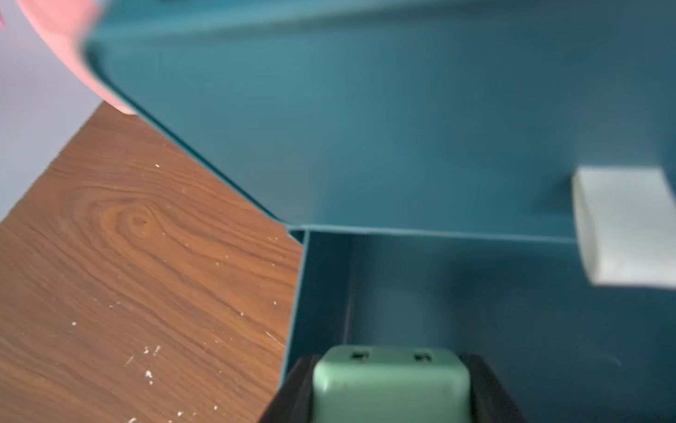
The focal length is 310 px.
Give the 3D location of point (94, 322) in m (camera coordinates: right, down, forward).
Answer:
(-0.222, 0.094, 0.321)

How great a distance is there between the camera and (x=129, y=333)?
30.4cm

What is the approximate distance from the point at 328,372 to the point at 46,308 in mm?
390

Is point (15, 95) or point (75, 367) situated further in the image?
point (15, 95)

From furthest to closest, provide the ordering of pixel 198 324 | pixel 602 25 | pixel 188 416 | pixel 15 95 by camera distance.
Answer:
pixel 15 95
pixel 198 324
pixel 188 416
pixel 602 25

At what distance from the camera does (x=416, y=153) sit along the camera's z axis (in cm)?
6.2

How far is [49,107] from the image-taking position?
0.442 metres

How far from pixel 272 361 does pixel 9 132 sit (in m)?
0.425

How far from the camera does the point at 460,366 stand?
0.075 metres

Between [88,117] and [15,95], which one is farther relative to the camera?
[88,117]

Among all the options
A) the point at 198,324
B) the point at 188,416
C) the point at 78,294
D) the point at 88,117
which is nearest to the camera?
the point at 188,416

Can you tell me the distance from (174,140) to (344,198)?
0.040 meters

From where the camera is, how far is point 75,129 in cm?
46.4

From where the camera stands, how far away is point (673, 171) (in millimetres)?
52

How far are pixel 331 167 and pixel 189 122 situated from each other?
0.029 m

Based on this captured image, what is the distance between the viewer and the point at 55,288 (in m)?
0.352

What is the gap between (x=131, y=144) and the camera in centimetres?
41.8

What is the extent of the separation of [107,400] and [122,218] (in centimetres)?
16.6

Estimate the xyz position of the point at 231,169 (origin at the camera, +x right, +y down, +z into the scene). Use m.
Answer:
(-0.025, -0.010, 0.079)

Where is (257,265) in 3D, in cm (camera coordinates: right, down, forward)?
(-7.0, 4.5, 29.5)

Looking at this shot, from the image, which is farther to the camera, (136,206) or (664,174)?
(136,206)

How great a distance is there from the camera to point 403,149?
0.061 m

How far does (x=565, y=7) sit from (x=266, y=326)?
0.893ft
